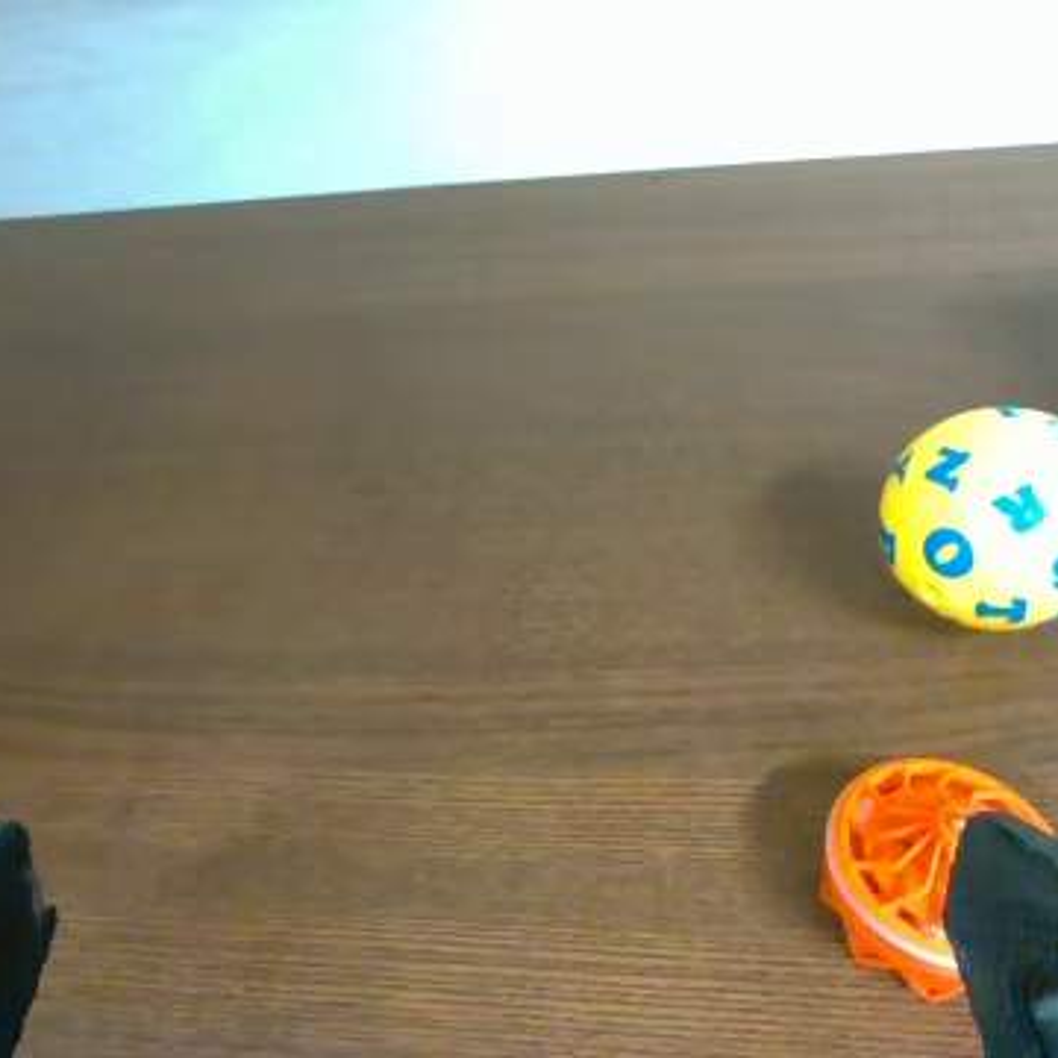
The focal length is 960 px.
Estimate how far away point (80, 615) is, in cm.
34.1
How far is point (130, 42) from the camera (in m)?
0.560
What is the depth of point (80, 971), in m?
0.241
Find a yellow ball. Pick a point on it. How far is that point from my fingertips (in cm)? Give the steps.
Where the fingertips would meet: at (498, 869), depth ≈ 9.5 cm
Yellow ball: at (1003, 498), depth ≈ 25.3 cm
Forward = object depth - fingertip depth = 25.3 - 9.5 = 15.8 cm
Right of the fingertips ≈ 13.3 cm
Down from the fingertips ≈ -4.3 cm
Distance = √(forward² + right² + down²) = √(15.8² + 13.3² + (-4.3)²) = 21.1 cm
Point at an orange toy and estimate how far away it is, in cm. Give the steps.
Location: (909, 797)
Edge pixels: (861, 963), (969, 768)
Apparent size = √((969 - 861)² + (963 - 768)²) = 223 px
Physical size ≈ 5.3 cm
Depth = focal length · physical size / apparent size = 960 · 5.3 / 223 = 22.8 cm
